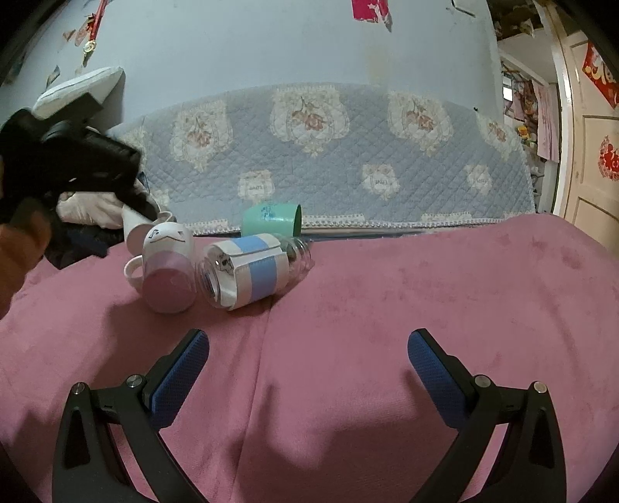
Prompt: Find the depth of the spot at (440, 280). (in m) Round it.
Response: Somewhere near 0.28 metres.

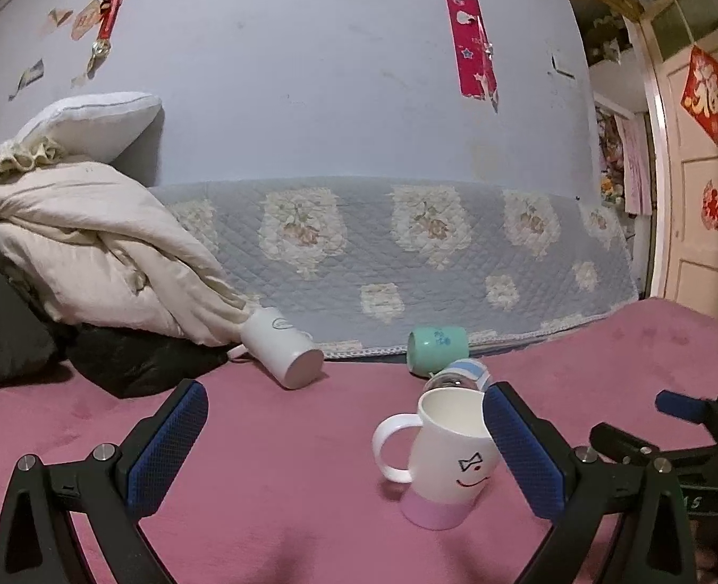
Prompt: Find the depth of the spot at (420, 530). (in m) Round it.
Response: Somewhere near 0.21 metres.

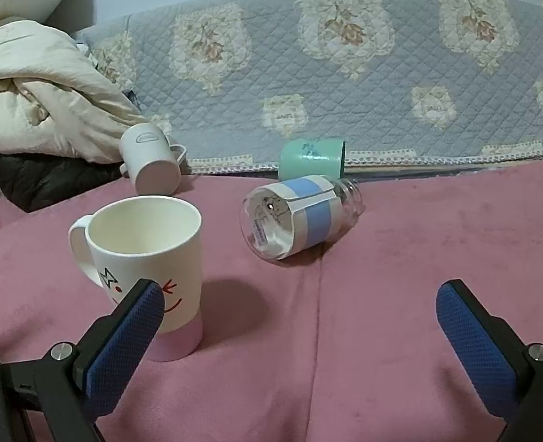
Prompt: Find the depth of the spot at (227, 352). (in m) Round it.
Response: Somewhere near 0.24 metres.

